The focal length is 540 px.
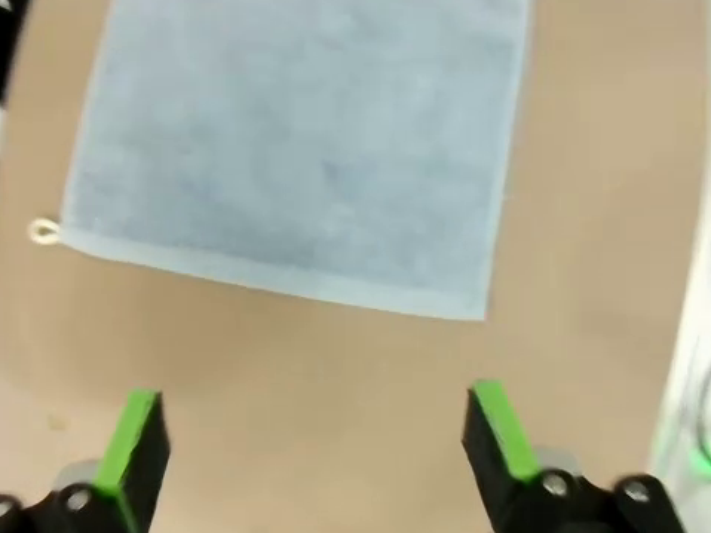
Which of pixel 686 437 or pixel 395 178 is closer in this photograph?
pixel 395 178

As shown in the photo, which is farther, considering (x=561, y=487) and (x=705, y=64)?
(x=705, y=64)

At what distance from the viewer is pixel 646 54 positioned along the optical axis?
355 millimetres

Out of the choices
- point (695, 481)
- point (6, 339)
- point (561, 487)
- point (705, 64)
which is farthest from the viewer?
point (695, 481)

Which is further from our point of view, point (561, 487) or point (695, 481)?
point (695, 481)

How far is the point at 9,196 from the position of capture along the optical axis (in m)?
0.410

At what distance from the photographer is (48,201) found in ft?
1.332

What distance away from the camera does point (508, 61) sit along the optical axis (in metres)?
0.366

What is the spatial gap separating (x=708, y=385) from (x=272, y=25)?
564 mm

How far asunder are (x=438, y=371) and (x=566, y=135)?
195 millimetres

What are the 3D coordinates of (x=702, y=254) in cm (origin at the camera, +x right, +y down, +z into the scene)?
(37.1, -1.0, 49.2)

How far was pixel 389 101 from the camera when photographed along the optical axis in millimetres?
376

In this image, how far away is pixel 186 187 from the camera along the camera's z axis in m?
0.393

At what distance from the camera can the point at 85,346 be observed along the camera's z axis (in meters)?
0.410

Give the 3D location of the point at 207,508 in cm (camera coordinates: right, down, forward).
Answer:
(-12.2, 20.5, 41.0)

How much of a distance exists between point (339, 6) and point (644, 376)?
365mm

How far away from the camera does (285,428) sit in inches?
15.67

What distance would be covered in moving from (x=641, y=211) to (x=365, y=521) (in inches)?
12.55

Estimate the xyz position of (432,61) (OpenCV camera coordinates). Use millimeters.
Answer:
(58, -148, 371)

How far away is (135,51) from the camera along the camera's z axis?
0.390 meters

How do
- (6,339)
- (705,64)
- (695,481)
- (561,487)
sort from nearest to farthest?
(561,487) → (705,64) → (6,339) → (695,481)

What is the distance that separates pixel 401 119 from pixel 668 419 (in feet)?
1.429
